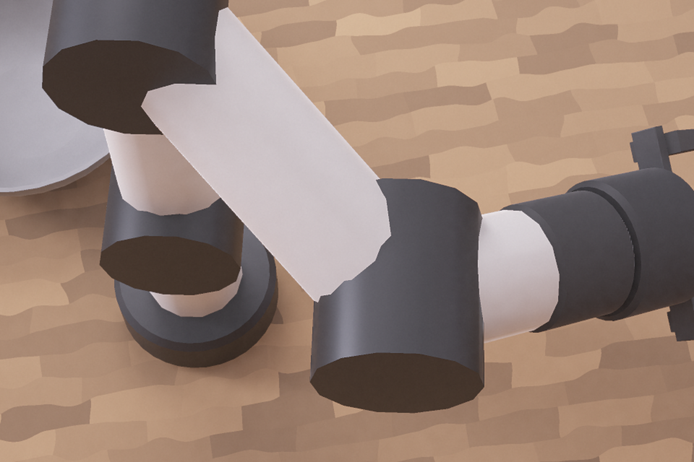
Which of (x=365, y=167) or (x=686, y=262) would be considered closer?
(x=365, y=167)

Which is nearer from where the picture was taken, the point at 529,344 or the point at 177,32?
the point at 177,32

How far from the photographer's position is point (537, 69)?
38.71 inches

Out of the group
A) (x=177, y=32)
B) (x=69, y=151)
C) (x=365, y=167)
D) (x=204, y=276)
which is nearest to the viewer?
(x=177, y=32)

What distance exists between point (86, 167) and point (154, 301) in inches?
3.77

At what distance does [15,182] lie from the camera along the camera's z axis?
92.8 centimetres

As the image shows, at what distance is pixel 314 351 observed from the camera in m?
0.622

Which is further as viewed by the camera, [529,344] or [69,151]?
[69,151]

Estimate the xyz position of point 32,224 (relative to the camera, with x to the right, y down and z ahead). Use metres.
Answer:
(-0.207, -0.005, 0.931)

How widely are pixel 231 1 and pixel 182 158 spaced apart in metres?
0.343

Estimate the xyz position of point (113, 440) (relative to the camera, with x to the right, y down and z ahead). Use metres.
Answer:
(-0.143, 0.128, 0.864)

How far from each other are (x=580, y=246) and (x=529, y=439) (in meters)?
0.237

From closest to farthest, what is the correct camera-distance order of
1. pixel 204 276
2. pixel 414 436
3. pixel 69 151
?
pixel 204 276 → pixel 414 436 → pixel 69 151

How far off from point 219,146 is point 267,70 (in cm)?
4.0

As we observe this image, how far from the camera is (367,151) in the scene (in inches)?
37.58

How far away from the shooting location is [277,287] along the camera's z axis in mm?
889

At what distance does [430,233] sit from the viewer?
61.8 cm

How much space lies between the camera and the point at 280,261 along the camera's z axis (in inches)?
24.96

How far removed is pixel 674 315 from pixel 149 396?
0.332 metres

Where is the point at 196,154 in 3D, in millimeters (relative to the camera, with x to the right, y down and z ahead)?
(-65, -34, 615)

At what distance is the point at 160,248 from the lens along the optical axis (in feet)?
2.456

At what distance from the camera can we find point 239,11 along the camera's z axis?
100.6 cm

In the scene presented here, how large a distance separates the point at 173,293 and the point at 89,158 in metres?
0.174
